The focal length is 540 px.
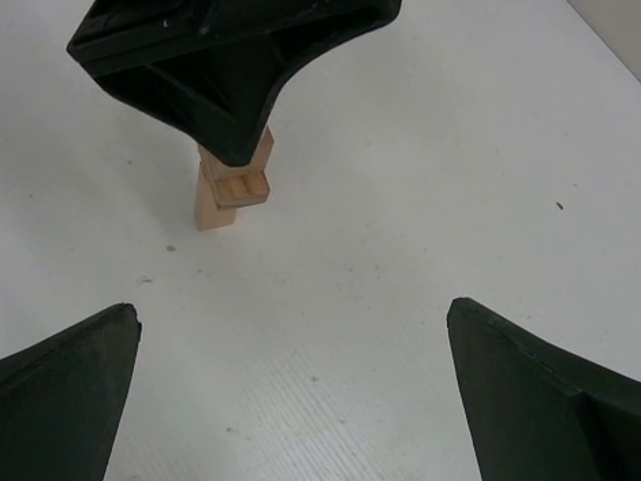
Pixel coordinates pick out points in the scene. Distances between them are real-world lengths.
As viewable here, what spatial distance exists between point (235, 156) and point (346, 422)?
208 mm

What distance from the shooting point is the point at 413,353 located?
1.251 feet

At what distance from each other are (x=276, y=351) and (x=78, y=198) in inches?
6.63

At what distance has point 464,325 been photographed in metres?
0.135

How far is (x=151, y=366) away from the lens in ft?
1.093

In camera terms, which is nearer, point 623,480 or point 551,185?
point 623,480

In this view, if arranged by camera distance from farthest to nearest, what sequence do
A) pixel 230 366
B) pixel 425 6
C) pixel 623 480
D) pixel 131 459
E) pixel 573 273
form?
pixel 425 6
pixel 573 273
pixel 230 366
pixel 131 459
pixel 623 480

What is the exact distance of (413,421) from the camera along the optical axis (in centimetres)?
36.3

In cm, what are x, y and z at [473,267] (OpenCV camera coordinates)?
(11.8, 2.1, 42.0)

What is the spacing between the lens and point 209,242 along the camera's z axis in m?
0.373

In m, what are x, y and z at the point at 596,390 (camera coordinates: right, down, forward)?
(0.042, 0.023, 0.083)

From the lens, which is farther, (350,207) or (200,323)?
(350,207)

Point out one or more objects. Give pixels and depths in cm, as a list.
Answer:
- tower [230, 194]: 29.3 cm

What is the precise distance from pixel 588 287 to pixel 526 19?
0.280 metres

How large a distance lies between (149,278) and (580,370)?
0.304 m

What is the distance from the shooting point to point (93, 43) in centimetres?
16.1

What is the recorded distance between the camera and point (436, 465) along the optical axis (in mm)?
356

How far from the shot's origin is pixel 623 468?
6.7 centimetres
